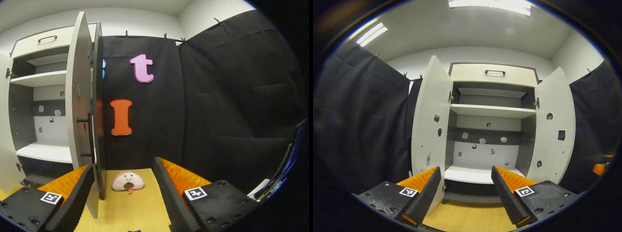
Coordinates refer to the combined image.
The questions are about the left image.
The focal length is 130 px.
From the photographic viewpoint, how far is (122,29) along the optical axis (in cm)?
86.6

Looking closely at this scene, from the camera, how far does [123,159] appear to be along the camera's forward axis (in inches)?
35.51

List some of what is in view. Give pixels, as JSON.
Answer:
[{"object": "light wooden floor", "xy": [125, 210]}]

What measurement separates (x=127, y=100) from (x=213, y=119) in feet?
2.12

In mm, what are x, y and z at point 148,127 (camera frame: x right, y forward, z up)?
(-47, 936, -96)

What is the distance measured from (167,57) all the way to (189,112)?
548mm

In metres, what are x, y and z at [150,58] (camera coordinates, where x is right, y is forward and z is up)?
(-0.011, 0.914, 0.523)

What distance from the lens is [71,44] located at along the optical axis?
0.19 meters

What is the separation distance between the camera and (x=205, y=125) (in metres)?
0.88

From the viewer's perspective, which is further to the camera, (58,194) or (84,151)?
(84,151)

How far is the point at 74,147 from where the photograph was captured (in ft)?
0.70

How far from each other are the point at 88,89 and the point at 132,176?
1.984 ft

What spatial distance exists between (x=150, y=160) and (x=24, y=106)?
1.01 m

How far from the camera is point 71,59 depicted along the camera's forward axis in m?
0.19

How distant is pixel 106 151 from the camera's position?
859 millimetres

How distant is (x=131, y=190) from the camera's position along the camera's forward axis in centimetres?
63.6

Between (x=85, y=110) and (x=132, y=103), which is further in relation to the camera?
(x=132, y=103)

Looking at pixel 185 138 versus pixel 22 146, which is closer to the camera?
pixel 22 146
